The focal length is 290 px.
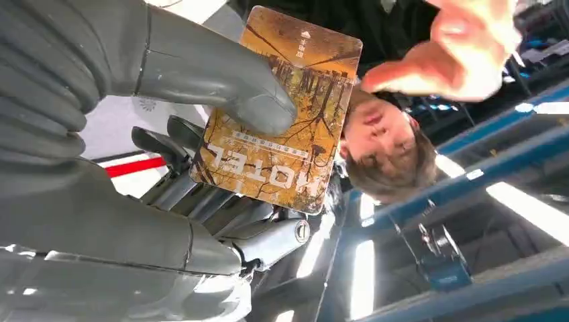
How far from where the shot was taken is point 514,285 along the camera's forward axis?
1885mm
